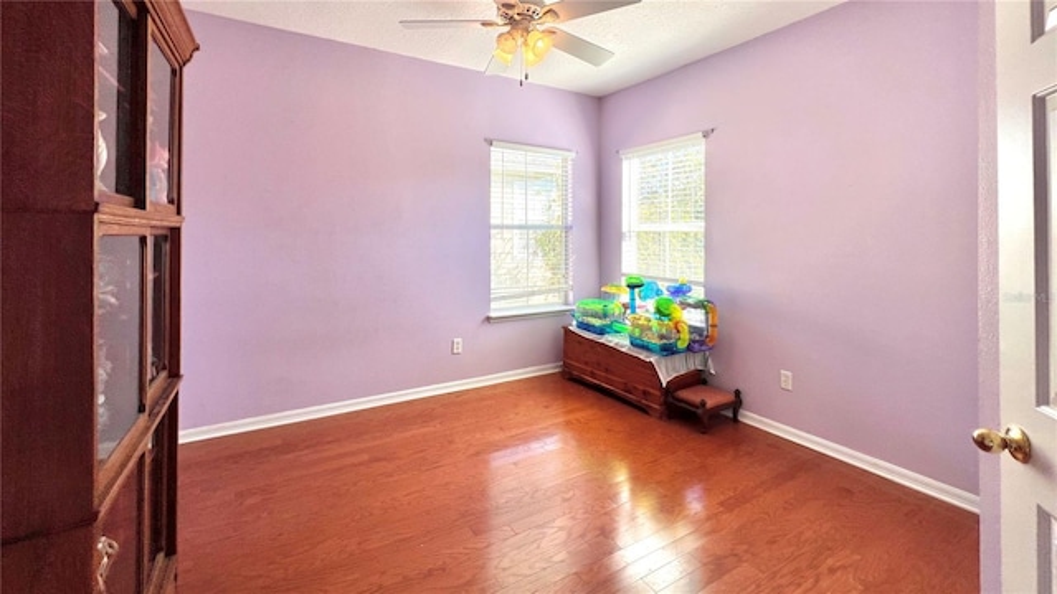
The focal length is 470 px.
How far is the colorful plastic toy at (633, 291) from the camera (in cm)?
385.9
